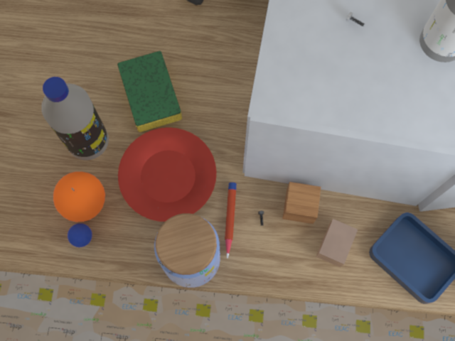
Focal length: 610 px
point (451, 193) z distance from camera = 830 mm
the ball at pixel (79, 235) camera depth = 878 mm
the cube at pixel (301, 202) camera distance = 881 mm
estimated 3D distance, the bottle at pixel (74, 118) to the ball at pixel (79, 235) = 175 mm
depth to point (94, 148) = 916 mm
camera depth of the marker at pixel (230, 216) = 910 mm
